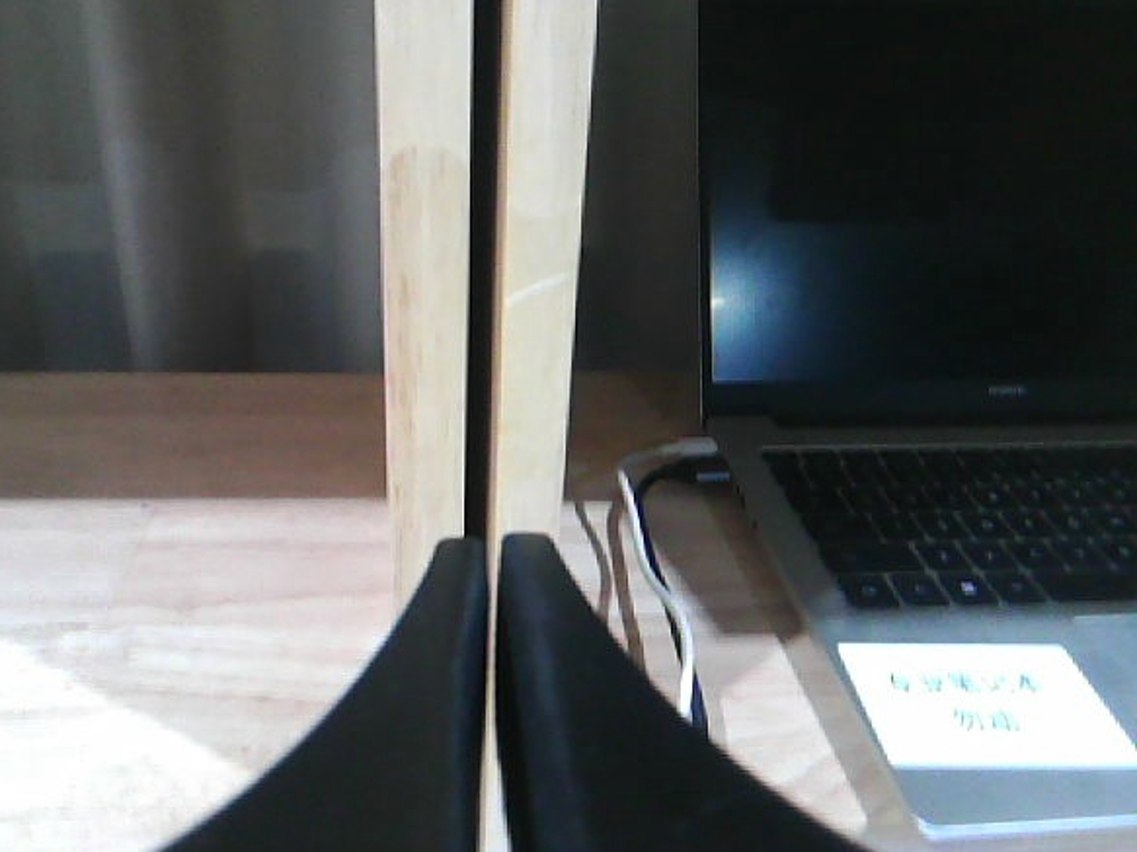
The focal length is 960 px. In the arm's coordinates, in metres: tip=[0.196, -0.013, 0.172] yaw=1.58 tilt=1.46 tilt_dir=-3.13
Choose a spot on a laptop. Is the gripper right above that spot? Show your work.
Laptop: pixel (923, 326)
Going straight down, the gripper lands: below the image
Gap right in the image ≈ 0.222 m
Gap up in the image ≈ 0.333 m
Image right, in the arm's axes = (cos(yaw), sin(yaw)) = (cos(1.58), sin(1.58)) = (-0.009, 1.000)
Image up, in the arm's axes = (-sin(yaw), cos(yaw)) = (-1.000, -0.009)
Move = gap right × image right + gap up × image up = 0.222 × (-0.009, 1.000) + 0.333 × (-1.000, -0.009) = (-0.335, 0.219) m
Goal = tip + move = (0.196, -0.013) + (-0.335, 0.219) = (-0.139, 0.206) m
Length of the move = √((-0.335)² + 0.219²) = 0.400 m
Lined up (within 0.02 m)? 0.400 ≥ 0.02, so no
